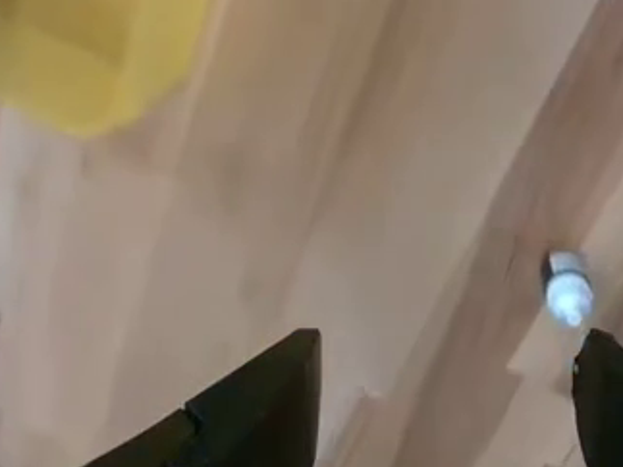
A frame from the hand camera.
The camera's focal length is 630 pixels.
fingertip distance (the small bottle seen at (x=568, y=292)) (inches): 6
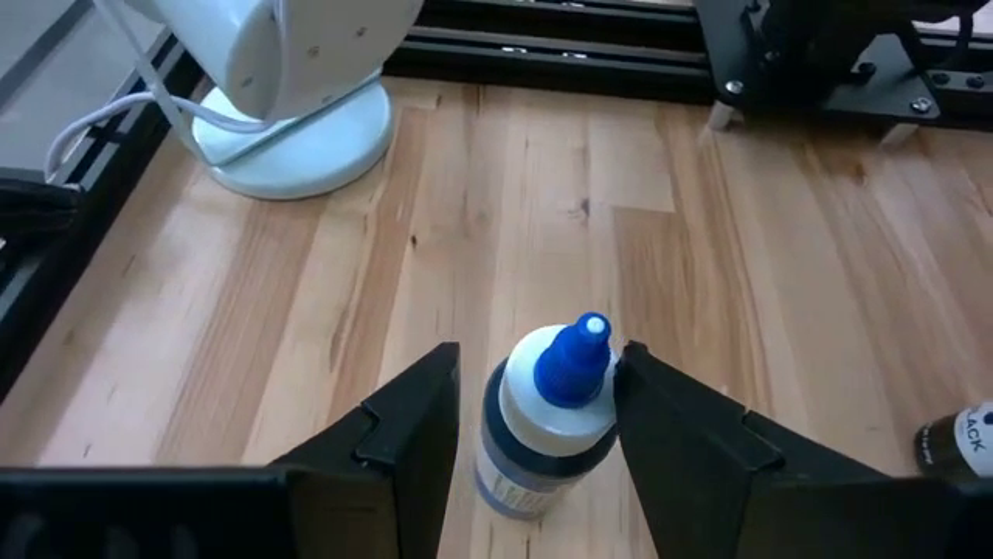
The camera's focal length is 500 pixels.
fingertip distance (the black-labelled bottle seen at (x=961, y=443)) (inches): 7
